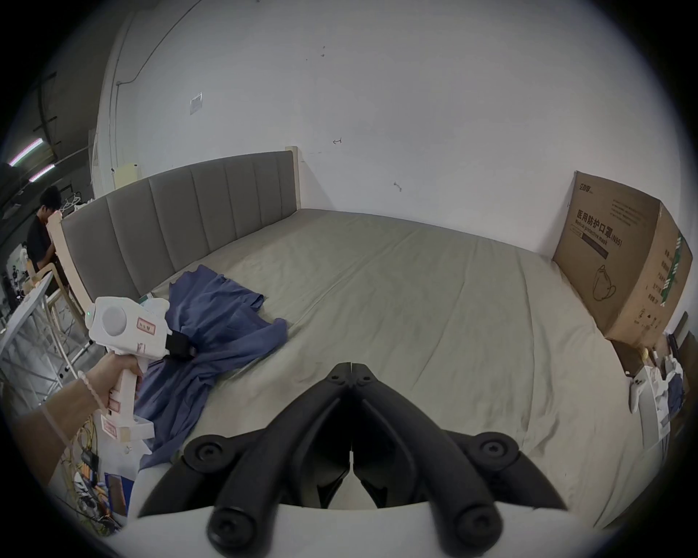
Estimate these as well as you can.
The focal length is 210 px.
Input: If I'm looking through this camera, how far away is the spot at (406, 361)?
a: 19.5 centimeters
b: 56.1 centimeters
c: 33.0 centimeters
Output: c
Input: If I'm looking through this camera, how far away is the spot at (339, 239)?
a: 667.4 centimeters
b: 323.8 centimeters
c: 76.2 centimeters
d: 157.1 centimeters
Output: c
Input: If I'm looking through this camera, how far away is the spot at (283, 299)?
a: 205.0 centimeters
b: 97.5 centimeters
c: 46.4 centimeters
d: 22.1 centimeters
Output: c
Input: If I'm looking through this camera, how far away is the spot at (428, 260)?
a: 28.8 centimeters
b: 63.2 centimeters
Output: b
Input: If I'm looking through this camera, how far away is the spot at (379, 360)?
a: 85.4 centimeters
b: 53.3 centimeters
c: 33.3 centimeters
d: 20.8 centimeters
Output: c
Input: If I'm looking through this camera, how far away is the spot at (441, 200)?
a: 165.2 centimeters
b: 48.3 centimeters
c: 89.3 centimeters
d: 26.1 centimeters
Output: c
Input: how far between the spot at (283, 299) and the spot at (339, 239)
a: 37.6 centimeters
b: 12.2 centimeters
c: 21.4 centimeters
d: 66.0 centimeters
Output: a
Input: Camera-to-spot at (193, 383) range?
a: 25.2 centimeters
b: 12.9 centimeters
Output: a
